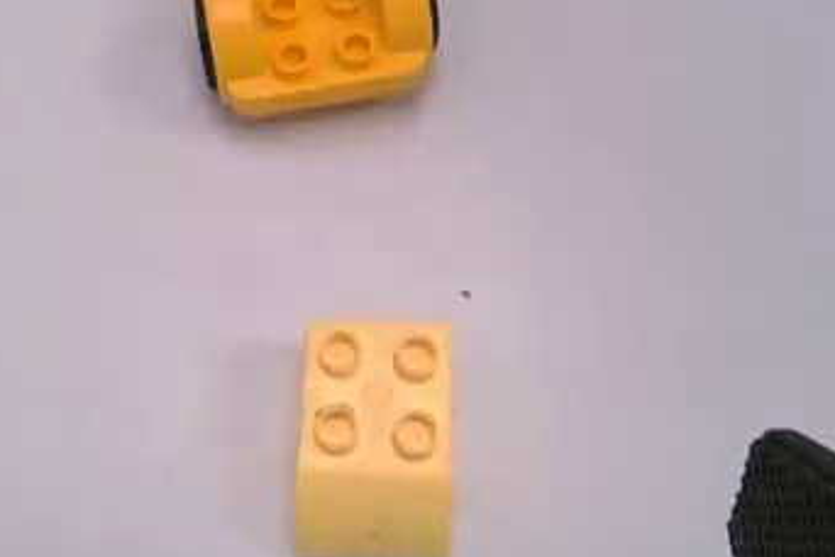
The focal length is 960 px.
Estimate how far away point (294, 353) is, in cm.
22.9
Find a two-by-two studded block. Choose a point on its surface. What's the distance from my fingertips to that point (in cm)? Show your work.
Where the fingertips would meet: pixel (282, 489), depth ≈ 9.5 cm
Two-by-two studded block: pixel (374, 487), depth ≈ 19.4 cm
Forward = object depth - fingertip depth = 19.4 - 9.5 = 9.9 cm
Right of the fingertips ≈ 1.9 cm
Down from the fingertips ≈ 3.6 cm
Distance = √(forward² + right² + down²) = √(9.9² + 1.9² + 3.6²) = 10.7 cm
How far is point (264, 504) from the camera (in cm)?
21.3
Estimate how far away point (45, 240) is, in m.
0.246
